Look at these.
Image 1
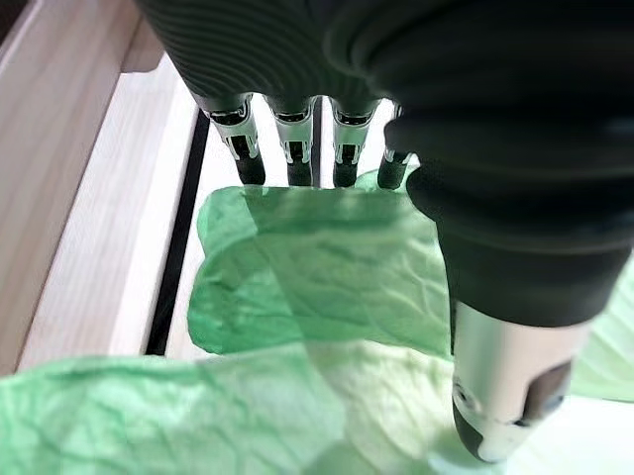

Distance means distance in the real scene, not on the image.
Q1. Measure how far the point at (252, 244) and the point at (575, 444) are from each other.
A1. 15.1 cm.

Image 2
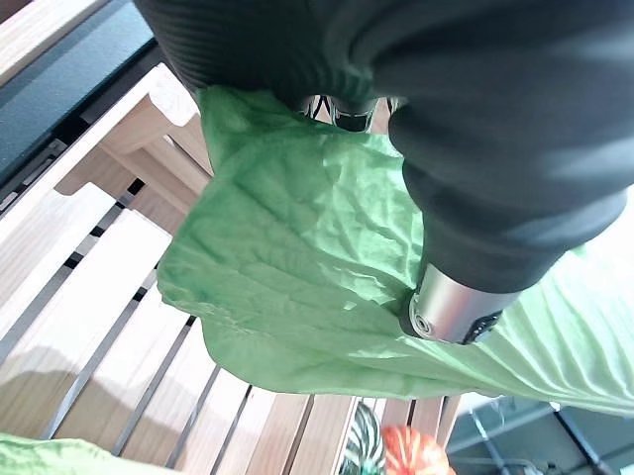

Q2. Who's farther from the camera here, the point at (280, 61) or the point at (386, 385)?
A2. The point at (386, 385).

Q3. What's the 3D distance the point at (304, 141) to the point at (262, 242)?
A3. 3.7 cm.

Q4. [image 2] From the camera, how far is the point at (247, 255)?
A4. 10.7 cm.

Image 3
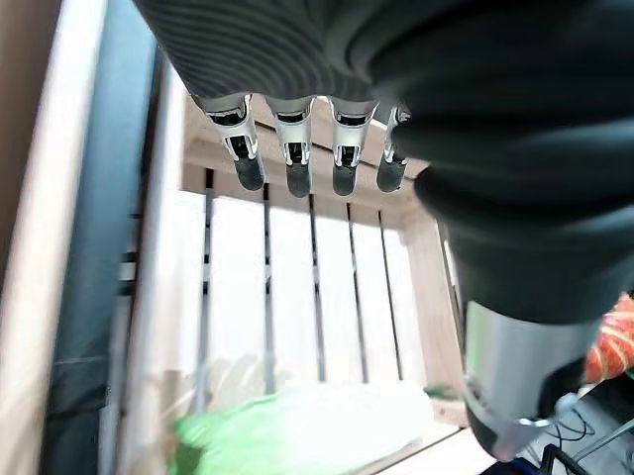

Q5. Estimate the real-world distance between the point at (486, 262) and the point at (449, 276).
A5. 48.6 cm.

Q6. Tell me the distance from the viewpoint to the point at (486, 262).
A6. 6.4 cm.

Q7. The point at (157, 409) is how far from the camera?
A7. 19.7 cm.

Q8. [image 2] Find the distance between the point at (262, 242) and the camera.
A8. 10.5 cm.

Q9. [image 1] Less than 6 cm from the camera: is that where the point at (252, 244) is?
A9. No.

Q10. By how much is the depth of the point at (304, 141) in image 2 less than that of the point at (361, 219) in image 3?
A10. 43.1 cm.

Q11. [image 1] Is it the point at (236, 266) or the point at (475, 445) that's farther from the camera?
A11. The point at (236, 266).

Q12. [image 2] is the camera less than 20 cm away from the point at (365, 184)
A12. Yes.

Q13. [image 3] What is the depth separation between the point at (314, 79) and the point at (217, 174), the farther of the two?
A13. 31.5 cm.

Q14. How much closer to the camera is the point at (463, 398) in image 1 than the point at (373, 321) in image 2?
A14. 2.8 cm.

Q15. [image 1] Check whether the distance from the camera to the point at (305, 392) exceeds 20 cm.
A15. No.

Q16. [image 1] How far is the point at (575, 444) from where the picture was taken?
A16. 11.7 cm.

